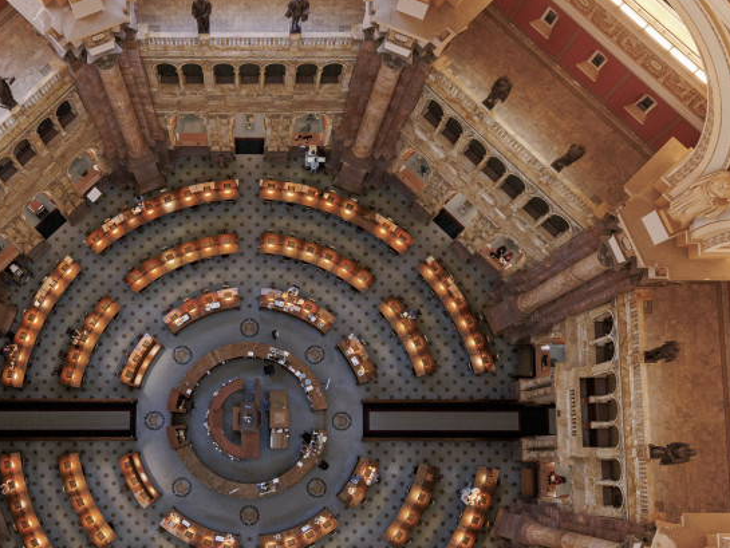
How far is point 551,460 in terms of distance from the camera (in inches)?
1109

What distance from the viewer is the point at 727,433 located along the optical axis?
2391 cm

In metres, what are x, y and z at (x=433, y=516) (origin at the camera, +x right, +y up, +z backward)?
(2.05, -7.57, -30.09)

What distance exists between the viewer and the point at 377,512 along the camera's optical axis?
30.0m

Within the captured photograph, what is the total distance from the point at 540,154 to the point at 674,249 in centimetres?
429

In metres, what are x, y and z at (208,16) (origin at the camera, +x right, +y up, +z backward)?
(-4.07, 6.71, -23.16)

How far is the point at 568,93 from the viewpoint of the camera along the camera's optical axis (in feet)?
82.5

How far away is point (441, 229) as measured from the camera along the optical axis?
3012cm

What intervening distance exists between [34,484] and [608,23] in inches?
853

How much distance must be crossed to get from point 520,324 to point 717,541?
8904 millimetres

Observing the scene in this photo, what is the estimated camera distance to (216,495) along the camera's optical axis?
97.7 feet

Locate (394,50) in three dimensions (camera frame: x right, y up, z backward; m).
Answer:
(0.74, 5.67, -23.06)

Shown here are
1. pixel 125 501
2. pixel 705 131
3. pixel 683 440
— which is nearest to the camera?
pixel 705 131

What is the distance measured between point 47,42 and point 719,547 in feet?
66.6

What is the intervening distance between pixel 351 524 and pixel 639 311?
11.9m

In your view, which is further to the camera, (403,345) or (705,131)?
(403,345)

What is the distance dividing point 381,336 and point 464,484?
522cm

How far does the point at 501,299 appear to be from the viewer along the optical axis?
2891 centimetres

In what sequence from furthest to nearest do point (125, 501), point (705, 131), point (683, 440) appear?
point (125, 501) > point (683, 440) > point (705, 131)

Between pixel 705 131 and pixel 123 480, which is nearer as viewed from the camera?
pixel 705 131

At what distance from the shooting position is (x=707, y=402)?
24002mm

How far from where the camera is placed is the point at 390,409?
97.5ft

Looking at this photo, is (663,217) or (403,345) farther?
(403,345)
